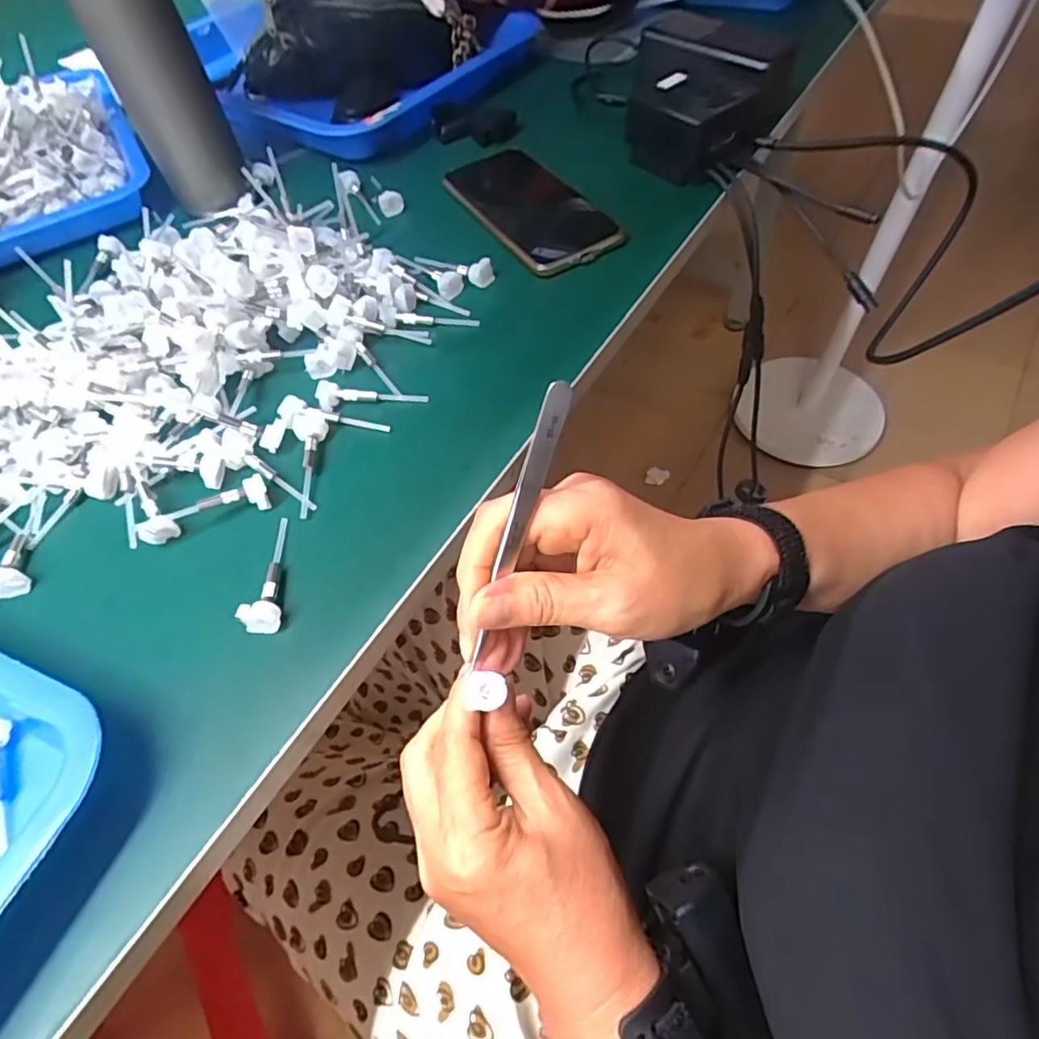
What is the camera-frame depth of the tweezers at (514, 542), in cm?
24.0
